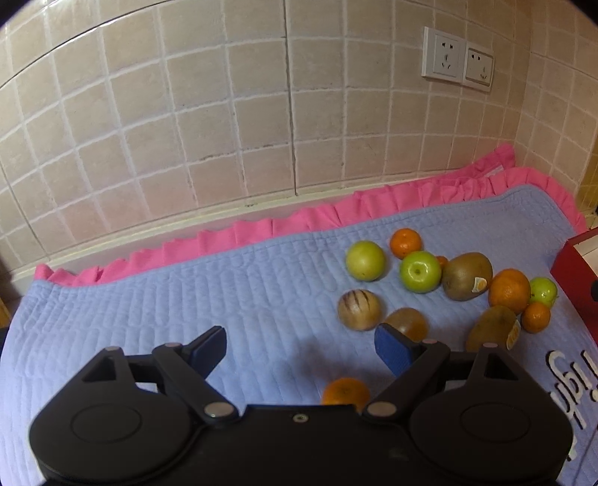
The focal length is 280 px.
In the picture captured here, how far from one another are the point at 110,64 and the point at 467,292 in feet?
1.613

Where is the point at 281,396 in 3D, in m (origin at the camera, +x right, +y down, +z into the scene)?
(-0.016, 0.118, 0.224)

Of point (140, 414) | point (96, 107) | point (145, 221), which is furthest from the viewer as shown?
point (145, 221)

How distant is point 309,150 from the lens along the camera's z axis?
374 millimetres

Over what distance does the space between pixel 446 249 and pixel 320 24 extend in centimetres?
34.3

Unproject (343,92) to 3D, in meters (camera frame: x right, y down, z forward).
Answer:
(0.058, -0.230, 0.323)

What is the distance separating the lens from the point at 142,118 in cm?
26.9

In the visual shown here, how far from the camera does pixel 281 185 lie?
40.0cm

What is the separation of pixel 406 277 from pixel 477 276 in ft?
0.275

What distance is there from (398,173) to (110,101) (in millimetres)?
450

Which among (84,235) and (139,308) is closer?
(139,308)

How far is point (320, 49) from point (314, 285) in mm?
295

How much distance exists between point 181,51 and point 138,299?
29.6 cm

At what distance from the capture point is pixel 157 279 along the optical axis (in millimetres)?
309

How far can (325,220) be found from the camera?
383 millimetres

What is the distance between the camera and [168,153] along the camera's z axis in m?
0.313

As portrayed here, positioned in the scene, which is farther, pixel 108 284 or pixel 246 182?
pixel 246 182

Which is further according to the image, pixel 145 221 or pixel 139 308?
pixel 145 221

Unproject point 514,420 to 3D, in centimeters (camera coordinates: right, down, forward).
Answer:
(5.2, 3.9, 4.4)

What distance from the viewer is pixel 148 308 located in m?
0.275

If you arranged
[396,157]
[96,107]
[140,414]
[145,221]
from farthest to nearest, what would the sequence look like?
[396,157] → [145,221] → [96,107] → [140,414]

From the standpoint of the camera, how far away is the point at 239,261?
33.3 centimetres

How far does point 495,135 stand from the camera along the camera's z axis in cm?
43.1
